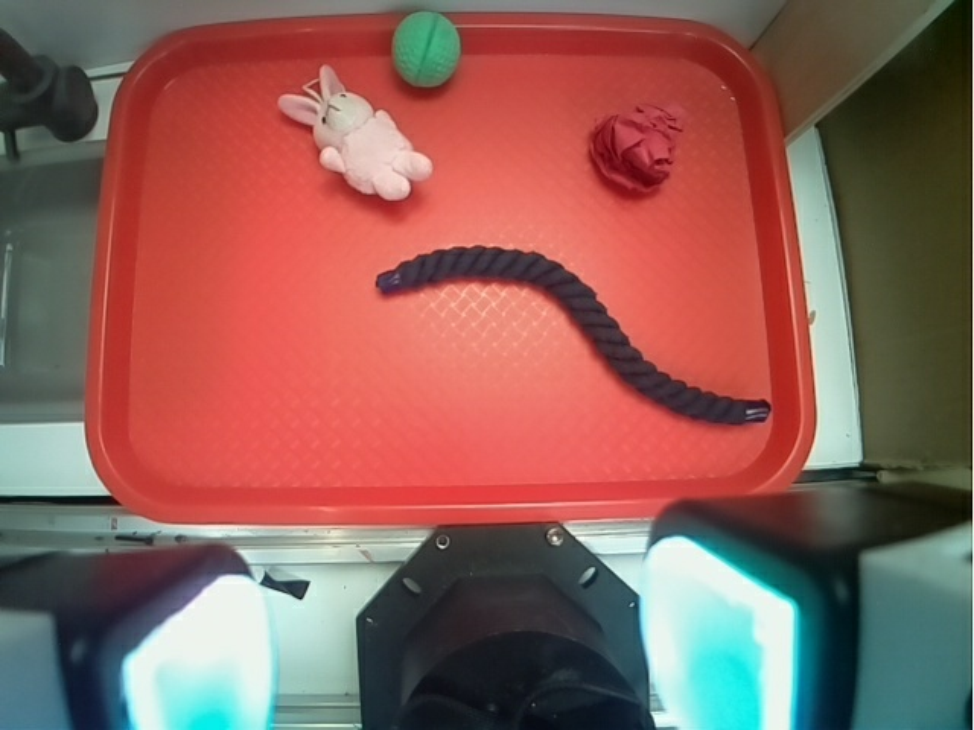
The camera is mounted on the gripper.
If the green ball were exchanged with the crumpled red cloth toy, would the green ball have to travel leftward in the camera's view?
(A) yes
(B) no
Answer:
B
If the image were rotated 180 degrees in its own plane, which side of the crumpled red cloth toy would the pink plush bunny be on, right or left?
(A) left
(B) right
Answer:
B
